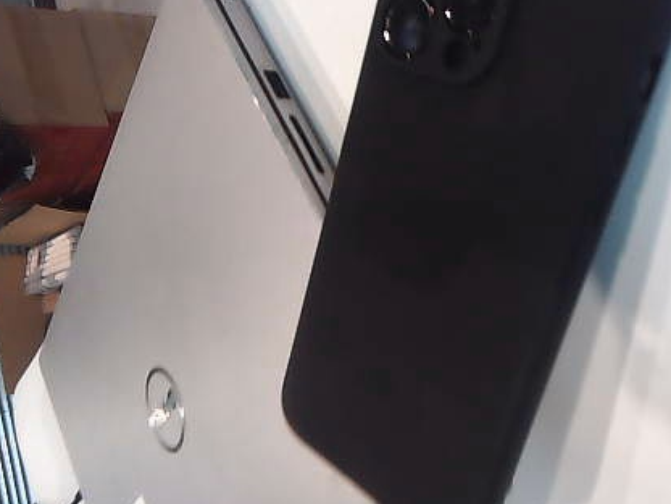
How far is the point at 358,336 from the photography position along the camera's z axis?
21.3 cm

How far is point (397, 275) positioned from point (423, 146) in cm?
3.6

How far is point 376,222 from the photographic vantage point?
0.207 metres

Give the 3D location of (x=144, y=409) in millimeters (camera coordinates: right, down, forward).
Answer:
(-94, 78, 371)

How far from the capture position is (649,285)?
167mm

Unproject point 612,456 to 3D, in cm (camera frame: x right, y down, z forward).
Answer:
(7.0, 5.2, 17.9)

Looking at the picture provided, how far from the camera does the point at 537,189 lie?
0.561 ft

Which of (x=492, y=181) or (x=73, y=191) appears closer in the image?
(x=492, y=181)

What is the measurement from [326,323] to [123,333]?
7.42 inches

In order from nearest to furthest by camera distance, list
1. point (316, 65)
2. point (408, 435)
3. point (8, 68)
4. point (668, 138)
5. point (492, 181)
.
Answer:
1. point (668, 138)
2. point (492, 181)
3. point (408, 435)
4. point (316, 65)
5. point (8, 68)

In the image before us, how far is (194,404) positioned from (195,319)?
0.040 m

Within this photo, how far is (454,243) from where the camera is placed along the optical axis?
188mm

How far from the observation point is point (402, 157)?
19.9cm

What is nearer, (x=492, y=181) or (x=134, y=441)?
(x=492, y=181)

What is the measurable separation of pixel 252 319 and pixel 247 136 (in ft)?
0.219

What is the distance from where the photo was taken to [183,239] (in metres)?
0.313

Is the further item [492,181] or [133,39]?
[133,39]

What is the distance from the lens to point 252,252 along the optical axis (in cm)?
27.0

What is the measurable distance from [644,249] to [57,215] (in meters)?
1.771

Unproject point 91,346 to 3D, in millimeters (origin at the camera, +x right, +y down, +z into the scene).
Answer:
(-135, 53, 420)

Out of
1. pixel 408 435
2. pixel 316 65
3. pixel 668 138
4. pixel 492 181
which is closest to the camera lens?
pixel 668 138

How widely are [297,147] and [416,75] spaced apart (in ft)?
0.225

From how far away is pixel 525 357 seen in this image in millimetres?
174
